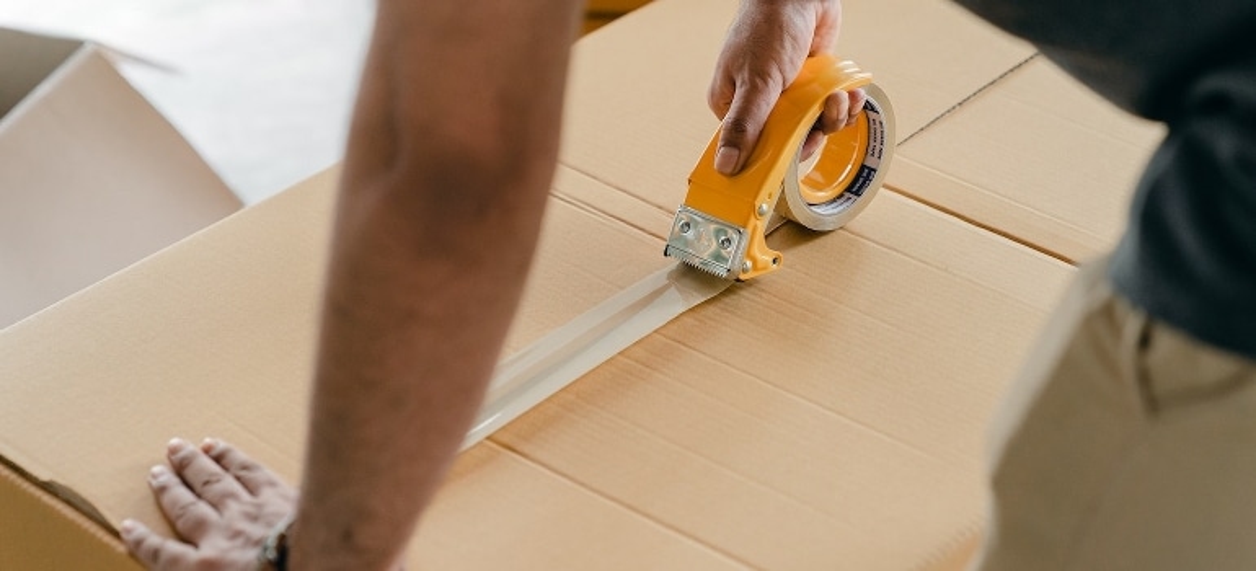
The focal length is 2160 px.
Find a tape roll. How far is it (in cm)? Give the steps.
Location: (842, 170)
Edges: (798, 222), (891, 108)
Span in pixels = √((891 - 798)² + (222 - 108)²) = 147 px
Physical span ≈ 9.8 cm
Distance = focal length × physical span / span in pixels = 2160 × 9.8 / 147 = 144.0 cm
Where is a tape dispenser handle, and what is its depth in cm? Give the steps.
Location: (775, 162)
Edges: (736, 278), (844, 61)
Span in pixels = √((844 - 736)² + (278 - 61)²) = 242 px
Physical span ≈ 15.0 cm
Distance = focal length × physical span / span in pixels = 2160 × 15.0 / 242 = 133.9 cm
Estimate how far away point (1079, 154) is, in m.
1.530
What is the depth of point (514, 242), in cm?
92.9
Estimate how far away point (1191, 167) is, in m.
0.909
